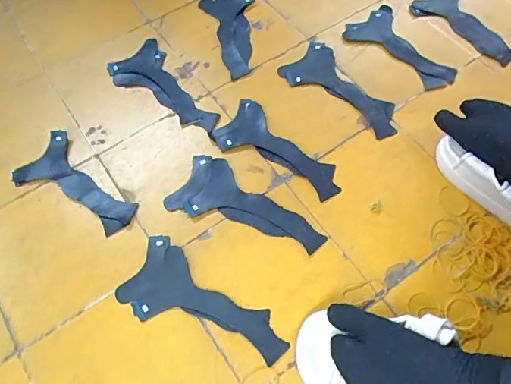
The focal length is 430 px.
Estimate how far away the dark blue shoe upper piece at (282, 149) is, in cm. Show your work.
Endpoints: (236, 112), (337, 194)
Real size: about 19.2 cm
Apparent size = sqrt((337 - 236)^2 + (194 - 112)^2) = 130 px
Depth = focal length * real size / apparent size = 430 * 19.2 / 130 = 63.5 cm
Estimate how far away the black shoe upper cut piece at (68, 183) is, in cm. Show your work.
Endpoints: (39, 157), (117, 231)
Real size: about 15.4 cm
Apparent size = sqrt((117 - 39)^2 + (231 - 157)^2) = 108 px
Depth = focal length * real size / apparent size = 430 * 15.4 / 108 = 61.3 cm
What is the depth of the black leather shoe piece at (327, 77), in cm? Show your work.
Endpoints: (301, 58), (391, 135)
Real size: about 19.0 cm
Apparent size = sqrt((391 - 301)^2 + (135 - 58)^2) = 118 px
Depth = focal length * real size / apparent size = 430 * 19.0 / 118 = 69.2 cm
